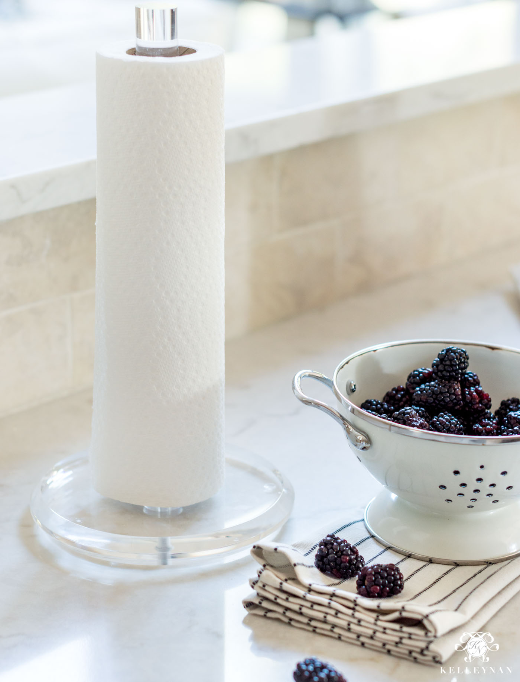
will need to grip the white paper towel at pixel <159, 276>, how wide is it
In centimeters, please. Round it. 7cm
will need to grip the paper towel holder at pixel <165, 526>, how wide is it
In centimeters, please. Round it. 15cm
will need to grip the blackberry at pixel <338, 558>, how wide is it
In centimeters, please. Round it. 2cm
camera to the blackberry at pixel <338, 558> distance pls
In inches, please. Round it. 33in
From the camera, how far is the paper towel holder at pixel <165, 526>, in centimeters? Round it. 89cm
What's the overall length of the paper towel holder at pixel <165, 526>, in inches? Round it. 14in
